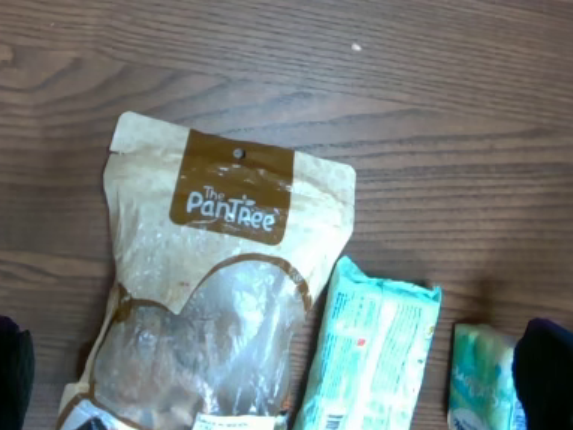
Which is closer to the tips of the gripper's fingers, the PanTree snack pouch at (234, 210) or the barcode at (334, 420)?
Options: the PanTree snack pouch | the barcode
the PanTree snack pouch
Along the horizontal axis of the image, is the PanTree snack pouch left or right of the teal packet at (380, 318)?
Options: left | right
left
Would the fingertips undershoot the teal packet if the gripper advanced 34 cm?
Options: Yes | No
No
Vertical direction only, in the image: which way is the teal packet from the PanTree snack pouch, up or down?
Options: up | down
down
